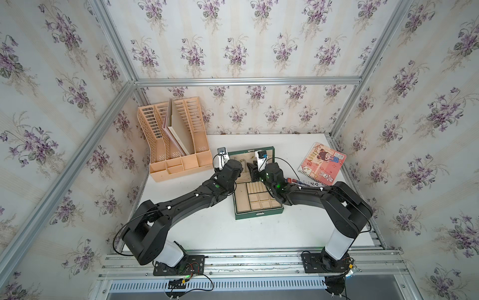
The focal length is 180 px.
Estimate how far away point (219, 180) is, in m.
0.657
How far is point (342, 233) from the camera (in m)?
0.504
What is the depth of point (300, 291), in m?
0.705
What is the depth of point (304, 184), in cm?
97.5
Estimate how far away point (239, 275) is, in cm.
73.6
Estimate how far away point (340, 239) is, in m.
0.558
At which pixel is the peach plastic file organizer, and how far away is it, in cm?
(173, 134), 87.7 cm
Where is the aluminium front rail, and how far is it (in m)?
(268, 265), 0.760 m
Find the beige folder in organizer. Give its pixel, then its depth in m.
(176, 124), 1.014 m
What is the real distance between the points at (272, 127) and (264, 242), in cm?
70.7
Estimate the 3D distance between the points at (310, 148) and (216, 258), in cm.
81.4
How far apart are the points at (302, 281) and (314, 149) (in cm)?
70.8
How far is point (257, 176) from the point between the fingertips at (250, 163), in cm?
10.8
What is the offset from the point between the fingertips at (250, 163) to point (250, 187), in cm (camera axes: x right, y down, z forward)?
0.0, 12.3, 1.7
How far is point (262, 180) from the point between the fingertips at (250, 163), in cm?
14.2
